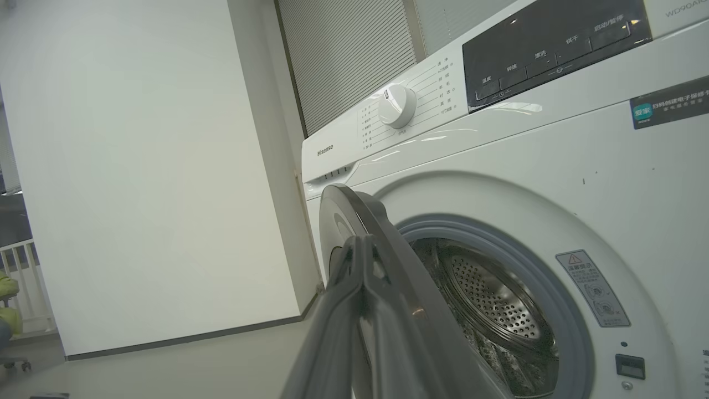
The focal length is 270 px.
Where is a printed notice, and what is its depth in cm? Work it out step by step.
Location: (577, 264)
Endpoints: (570, 252), (618, 326)
Apparent span = sqrt((618 - 570)^2 + (326 - 252)^2) = 88 px
True span ≈ 7.8 cm
Depth = focal length * true span / apparent span = 270 * 7.8 / 88 = 23.9 cm
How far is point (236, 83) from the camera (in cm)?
127.2
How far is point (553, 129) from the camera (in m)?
0.24
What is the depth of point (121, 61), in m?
1.26
